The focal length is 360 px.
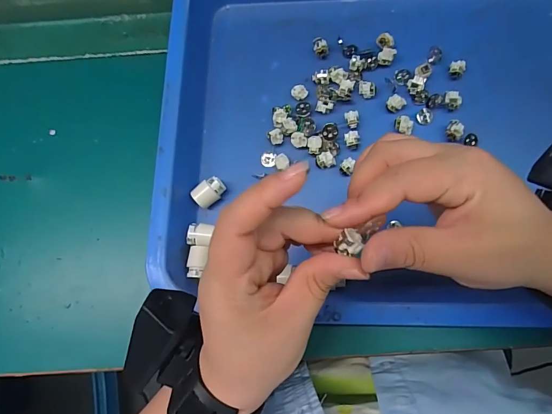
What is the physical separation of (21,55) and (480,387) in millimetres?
520

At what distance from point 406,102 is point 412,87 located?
0.02 metres

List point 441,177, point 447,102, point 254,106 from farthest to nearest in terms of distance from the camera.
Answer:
point 254,106
point 447,102
point 441,177

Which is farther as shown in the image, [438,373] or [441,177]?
[438,373]

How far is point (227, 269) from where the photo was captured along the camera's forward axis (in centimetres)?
16.4

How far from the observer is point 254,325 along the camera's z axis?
0.582 feet

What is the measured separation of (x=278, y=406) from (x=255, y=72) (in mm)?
298

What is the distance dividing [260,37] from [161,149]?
0.16 meters

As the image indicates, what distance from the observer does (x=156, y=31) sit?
0.40m

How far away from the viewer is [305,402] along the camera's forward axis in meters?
0.23

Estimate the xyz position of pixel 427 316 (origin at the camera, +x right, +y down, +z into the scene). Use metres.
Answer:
(0.114, 0.083, 0.264)

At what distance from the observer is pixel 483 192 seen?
0.534 feet

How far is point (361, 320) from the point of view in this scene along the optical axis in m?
0.27

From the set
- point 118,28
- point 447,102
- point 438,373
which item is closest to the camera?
point 438,373

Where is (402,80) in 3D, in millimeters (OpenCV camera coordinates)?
(121, -120, 334)

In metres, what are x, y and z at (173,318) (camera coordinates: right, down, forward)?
(-0.059, 0.065, 0.216)

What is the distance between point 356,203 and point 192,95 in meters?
0.23

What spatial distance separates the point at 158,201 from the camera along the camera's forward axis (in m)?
0.31

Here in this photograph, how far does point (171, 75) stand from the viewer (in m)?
0.34

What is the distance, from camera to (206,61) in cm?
37.5

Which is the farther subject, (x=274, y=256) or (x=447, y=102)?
(x=447, y=102)

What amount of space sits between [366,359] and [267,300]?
6.87 inches

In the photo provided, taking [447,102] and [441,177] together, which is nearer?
[441,177]
